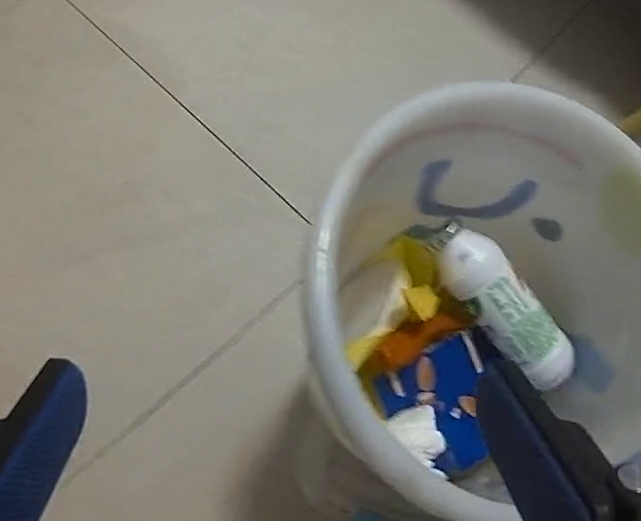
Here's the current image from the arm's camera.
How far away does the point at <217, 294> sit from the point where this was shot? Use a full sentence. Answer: The camera sees the point at <217, 294> at a depth of 51 cm.
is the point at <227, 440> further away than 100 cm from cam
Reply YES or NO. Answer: NO
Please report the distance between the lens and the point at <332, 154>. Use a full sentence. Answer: Looking through the camera, the point at <332, 154> is about 57 cm away.
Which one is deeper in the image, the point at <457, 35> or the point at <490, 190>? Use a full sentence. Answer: Of the point at <490, 190> and the point at <457, 35>, the one sitting further away is the point at <457, 35>.
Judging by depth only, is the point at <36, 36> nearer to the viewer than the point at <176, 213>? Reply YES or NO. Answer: NO
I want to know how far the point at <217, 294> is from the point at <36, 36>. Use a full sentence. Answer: Going straight from the point at <217, 294> to the point at <36, 36> covers 45 cm.
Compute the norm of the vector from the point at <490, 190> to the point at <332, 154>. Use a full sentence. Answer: The vector from the point at <490, 190> to the point at <332, 154> has a length of 30 cm.
